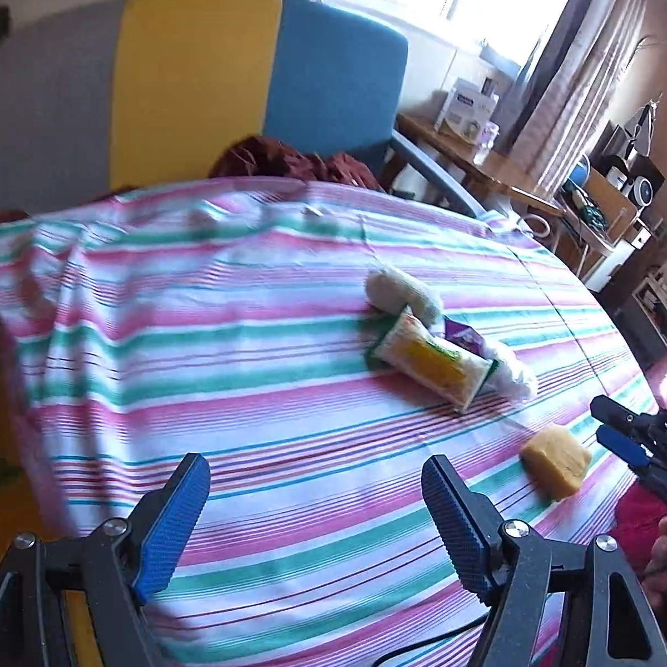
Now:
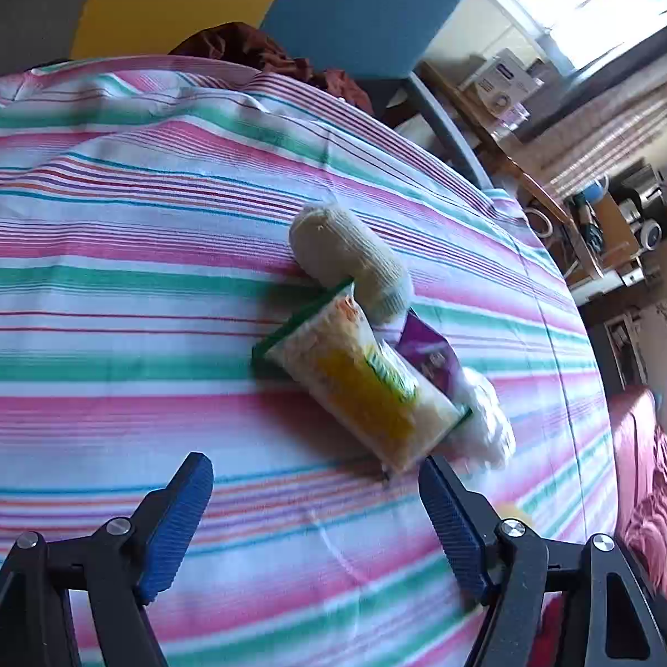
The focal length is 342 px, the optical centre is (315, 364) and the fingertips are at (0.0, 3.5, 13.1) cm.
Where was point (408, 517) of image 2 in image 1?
[479, 437]
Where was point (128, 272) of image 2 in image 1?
[281, 325]
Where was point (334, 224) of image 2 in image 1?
[390, 276]
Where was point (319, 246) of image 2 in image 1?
[384, 291]
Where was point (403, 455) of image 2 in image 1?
[464, 395]
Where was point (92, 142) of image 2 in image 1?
[226, 252]
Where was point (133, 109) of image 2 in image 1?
[239, 227]
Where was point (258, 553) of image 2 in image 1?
[397, 461]
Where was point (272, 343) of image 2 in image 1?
[373, 348]
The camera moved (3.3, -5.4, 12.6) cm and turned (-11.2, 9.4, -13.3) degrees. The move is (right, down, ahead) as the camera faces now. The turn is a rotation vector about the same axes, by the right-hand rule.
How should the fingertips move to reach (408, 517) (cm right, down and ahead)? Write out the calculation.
Same point in image 1: (479, 437)
Lens distortion: significant, but it mostly cancels in the depth
Without the rotation = (479, 437) rotated by (11.2, -9.4, 13.3) degrees = (400, 394)
Shift in y = 394 - 517 = -123 px
Pixels from centre = 394 - 364 = 30 px
Depth = (focal length · move down - pixels from centre · move ahead) / shift = (342 · (-5.4) - 30 · 12.6) / (-123) = (-1846.8 - 378) / (-123) = -2224.8 / (-123) = 18.1 cm
Right of the camera ≈ 5.4 cm
Down from the camera ≈ 9.0 cm
From the fingertips = (right, down, depth) - fingertips = (5.4, 9.0, 18.1) - (0.0, 3.5, 13.1) = (5.4, 5.5, 5.0) cm
Is that point where the fingertips would close? no
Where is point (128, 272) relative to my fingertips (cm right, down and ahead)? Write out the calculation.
Same point in image 1: (281, 325)
Lens distortion: too large to triangulate
Estimated depth ≈ 14.7 cm
Right of the camera ≈ -9.3 cm
Down from the camera ≈ -4.6 cm
From the fingertips = (right, down, depth) - fingertips = (-9.3, -4.6, 14.7) - (0.0, 3.5, 13.1) = (-9.3, -8.1, 1.6) cm
Is that point where the fingertips would close? no
